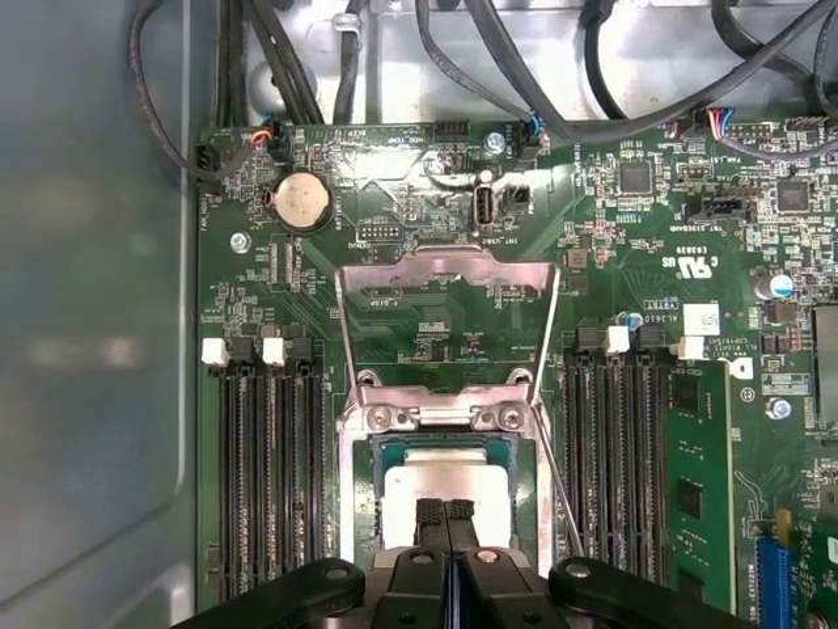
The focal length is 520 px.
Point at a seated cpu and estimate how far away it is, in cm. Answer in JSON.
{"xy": [445, 476], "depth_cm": 17.7}
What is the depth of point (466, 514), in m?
0.150
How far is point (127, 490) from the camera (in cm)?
14.9
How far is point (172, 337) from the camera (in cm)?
17.8
